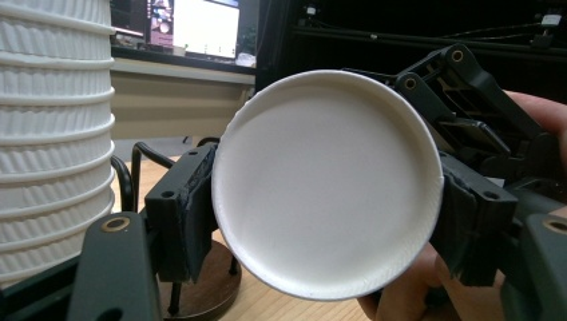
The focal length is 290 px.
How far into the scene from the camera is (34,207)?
0.399 feet

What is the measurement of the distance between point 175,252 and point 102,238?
0.058 feet

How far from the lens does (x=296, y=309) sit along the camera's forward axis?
262mm

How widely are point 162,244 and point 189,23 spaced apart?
7.118ft

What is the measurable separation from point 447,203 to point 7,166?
157 mm

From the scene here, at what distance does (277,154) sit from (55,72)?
0.10 metres

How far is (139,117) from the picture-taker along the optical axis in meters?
1.53

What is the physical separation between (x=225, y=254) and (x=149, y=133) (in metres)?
1.49

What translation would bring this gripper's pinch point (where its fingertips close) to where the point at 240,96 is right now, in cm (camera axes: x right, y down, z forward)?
(-30.8, -44.5, 187.8)

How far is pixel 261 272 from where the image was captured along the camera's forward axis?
0.268ft

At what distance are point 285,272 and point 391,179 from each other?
0.04 metres

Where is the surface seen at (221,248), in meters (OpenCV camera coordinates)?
(-0.065, 0.092, 0.305)

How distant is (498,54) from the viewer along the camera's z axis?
3.360 ft

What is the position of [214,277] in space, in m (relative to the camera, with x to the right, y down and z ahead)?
(-0.063, 0.106, 0.263)

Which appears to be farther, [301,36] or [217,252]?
[301,36]

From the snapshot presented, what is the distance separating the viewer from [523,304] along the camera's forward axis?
0.203 ft

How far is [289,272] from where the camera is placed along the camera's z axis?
0.08 metres

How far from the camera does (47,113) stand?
116 mm

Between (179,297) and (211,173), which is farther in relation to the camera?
(179,297)

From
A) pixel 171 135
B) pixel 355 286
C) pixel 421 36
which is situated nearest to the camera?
pixel 355 286

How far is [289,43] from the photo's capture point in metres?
1.57

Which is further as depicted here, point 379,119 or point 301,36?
point 301,36

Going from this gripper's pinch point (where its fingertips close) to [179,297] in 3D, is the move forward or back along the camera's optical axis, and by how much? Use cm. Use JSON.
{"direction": "forward", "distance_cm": 11.0}

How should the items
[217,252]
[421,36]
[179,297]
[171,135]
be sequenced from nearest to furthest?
[179,297]
[217,252]
[421,36]
[171,135]

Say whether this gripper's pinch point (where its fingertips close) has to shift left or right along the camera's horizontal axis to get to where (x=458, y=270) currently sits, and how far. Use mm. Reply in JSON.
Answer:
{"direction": "right", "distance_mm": 37}

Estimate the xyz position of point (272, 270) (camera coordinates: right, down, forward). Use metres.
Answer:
(-0.003, 0.032, 0.084)

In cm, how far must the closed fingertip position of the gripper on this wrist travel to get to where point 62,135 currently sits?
10.5
